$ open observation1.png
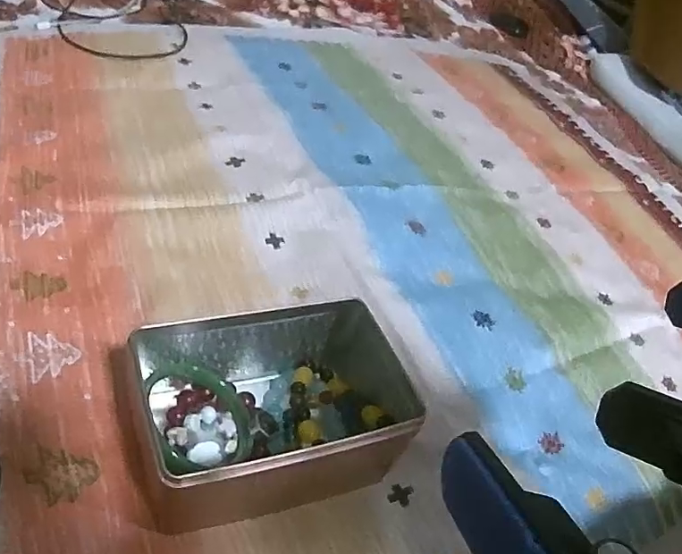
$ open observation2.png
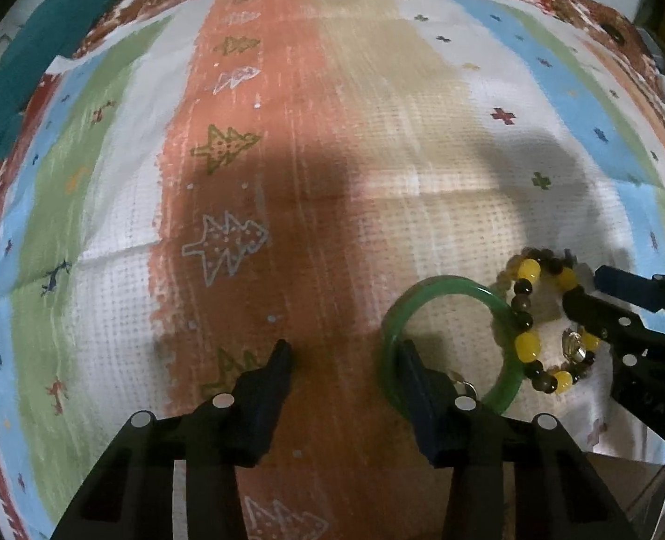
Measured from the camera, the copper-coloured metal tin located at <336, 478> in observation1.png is 27.9 centimetres away.
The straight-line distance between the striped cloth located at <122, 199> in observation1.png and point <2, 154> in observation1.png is 13.5 centimetres.
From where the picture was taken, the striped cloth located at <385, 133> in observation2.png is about 15.1 centimetres away.
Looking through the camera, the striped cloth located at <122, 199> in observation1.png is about 43.1 centimetres away.
